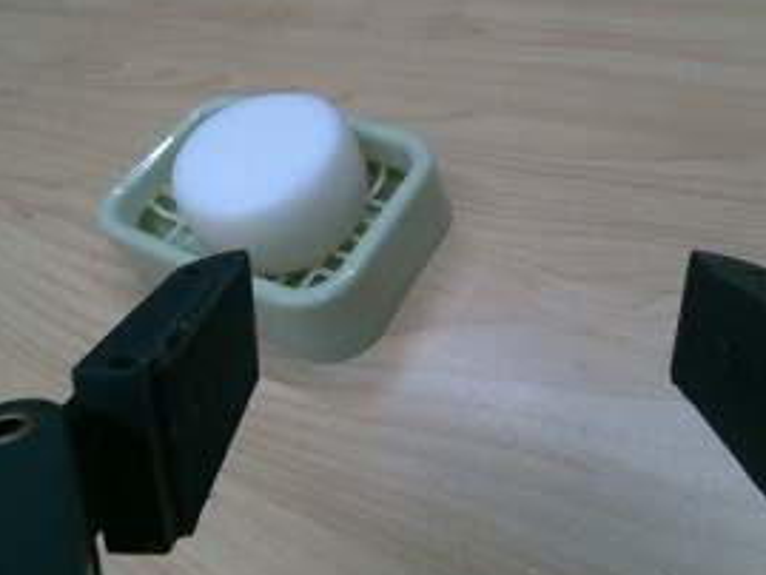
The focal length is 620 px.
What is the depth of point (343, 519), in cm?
18.2
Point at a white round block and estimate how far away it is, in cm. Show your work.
Position in the image: (269, 175)
Opposite edges: (209, 244), (340, 114)
Size in the image = √((340 - 209)² + (244 - 114)²) = 185 px
Actual size ≈ 6.3 cm
Depth = focal length · actual size / size in the image = 620 · 6.3 / 185 = 21.1 cm
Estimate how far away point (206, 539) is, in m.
0.186
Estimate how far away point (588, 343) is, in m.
0.201
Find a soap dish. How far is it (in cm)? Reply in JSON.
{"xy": [383, 291], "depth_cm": 21.0}
